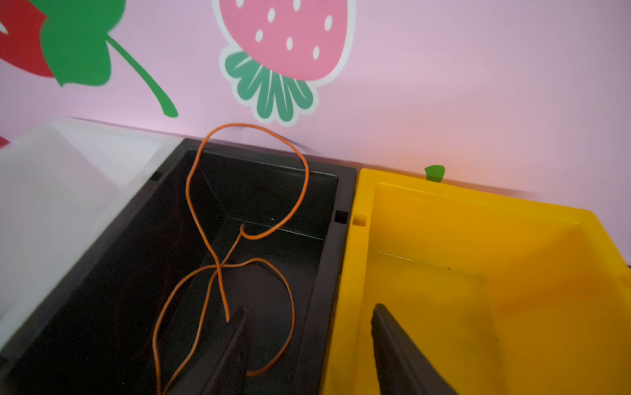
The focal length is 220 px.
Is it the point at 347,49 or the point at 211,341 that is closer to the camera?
the point at 347,49

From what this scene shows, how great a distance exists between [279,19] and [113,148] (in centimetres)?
18.4

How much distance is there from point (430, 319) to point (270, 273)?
0.120 m

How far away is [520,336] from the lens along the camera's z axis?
0.131 metres

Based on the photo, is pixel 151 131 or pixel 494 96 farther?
pixel 151 131

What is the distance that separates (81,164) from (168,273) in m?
0.136

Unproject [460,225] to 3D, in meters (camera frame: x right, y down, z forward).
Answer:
(0.091, 0.019, 0.135)

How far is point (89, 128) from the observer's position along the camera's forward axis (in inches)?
7.15

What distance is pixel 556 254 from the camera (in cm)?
12.0

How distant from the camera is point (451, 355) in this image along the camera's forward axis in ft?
0.464

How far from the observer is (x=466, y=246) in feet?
0.484

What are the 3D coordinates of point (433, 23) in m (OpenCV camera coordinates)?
(0.055, -0.071, 0.099)

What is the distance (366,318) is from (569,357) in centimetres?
9.7

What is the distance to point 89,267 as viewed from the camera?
0.330 feet

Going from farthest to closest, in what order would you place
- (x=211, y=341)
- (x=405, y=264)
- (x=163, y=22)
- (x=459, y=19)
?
1. (x=405, y=264)
2. (x=211, y=341)
3. (x=163, y=22)
4. (x=459, y=19)

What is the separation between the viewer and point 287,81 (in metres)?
0.130

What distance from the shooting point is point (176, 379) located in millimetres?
136

